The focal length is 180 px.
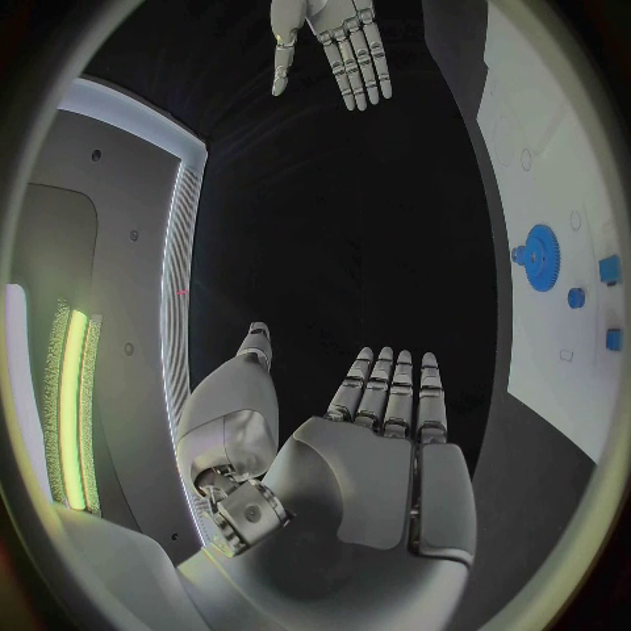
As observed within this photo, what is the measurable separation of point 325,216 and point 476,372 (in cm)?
71.4

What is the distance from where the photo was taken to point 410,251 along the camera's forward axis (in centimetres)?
54.7

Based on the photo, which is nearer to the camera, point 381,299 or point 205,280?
point 381,299

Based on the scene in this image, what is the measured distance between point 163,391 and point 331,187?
5.792 ft

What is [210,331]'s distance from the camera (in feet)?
3.82

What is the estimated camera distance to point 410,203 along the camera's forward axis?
0.54 meters

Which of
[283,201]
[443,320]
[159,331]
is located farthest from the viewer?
[159,331]

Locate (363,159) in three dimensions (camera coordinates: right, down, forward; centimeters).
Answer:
(18.5, -52.0, 62.2)

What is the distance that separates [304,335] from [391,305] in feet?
1.22

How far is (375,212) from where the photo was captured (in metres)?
0.60

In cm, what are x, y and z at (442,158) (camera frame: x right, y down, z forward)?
(46.1, -47.2, 47.2)

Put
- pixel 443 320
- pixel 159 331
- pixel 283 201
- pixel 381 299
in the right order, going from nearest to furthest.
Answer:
pixel 443 320 → pixel 381 299 → pixel 283 201 → pixel 159 331

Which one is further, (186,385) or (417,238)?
(186,385)

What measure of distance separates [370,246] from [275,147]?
0.78 metres

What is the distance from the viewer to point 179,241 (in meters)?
1.26

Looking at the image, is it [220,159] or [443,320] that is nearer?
[443,320]

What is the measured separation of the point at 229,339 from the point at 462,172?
135.1 centimetres

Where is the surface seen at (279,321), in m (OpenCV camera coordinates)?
(-0.184, 0.019, 0.826)

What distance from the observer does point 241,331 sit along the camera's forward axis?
0.99m

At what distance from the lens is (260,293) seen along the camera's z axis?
0.89m

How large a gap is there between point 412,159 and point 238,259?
0.98 m

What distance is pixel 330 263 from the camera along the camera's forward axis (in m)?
0.70

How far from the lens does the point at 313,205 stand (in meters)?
0.74
